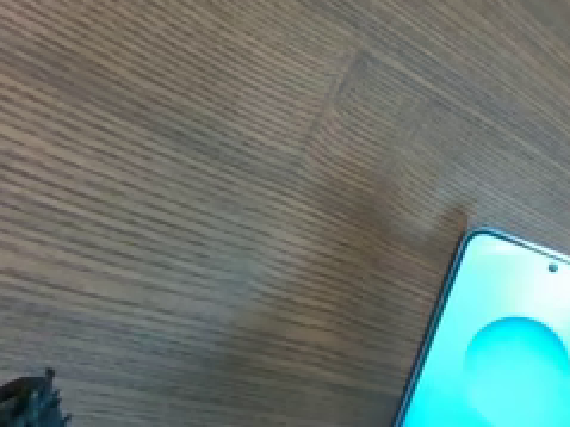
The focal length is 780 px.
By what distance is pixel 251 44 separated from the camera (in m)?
0.222

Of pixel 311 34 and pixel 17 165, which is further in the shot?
pixel 311 34

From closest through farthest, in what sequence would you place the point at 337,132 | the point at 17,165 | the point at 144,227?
1. the point at 17,165
2. the point at 144,227
3. the point at 337,132

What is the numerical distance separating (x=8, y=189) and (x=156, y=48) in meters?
0.049

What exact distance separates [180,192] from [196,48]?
3.9 cm

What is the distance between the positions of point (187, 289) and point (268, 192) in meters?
0.036

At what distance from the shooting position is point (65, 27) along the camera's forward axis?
195 mm

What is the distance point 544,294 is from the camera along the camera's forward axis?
29.1 cm

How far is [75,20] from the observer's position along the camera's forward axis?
0.196 metres

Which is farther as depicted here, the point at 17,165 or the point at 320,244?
the point at 320,244

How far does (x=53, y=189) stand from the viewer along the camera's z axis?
0.205 m

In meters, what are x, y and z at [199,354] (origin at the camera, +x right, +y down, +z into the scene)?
(-0.024, 0.041, 0.241)

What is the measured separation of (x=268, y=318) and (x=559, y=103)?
0.148 m

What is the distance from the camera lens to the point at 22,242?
0.669 feet

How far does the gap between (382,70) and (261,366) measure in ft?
0.334

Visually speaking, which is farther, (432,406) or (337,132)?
(432,406)

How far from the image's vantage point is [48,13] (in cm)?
19.2

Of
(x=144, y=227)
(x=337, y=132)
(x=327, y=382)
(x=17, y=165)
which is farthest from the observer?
(x=327, y=382)

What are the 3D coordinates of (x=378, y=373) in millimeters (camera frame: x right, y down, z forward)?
(34, 58, 284)

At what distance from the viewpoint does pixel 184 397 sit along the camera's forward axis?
0.795 feet

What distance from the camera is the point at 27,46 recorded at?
0.192 metres

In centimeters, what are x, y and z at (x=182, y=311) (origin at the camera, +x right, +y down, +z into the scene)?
(-2.8, 2.7, 23.4)

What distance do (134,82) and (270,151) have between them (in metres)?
0.046
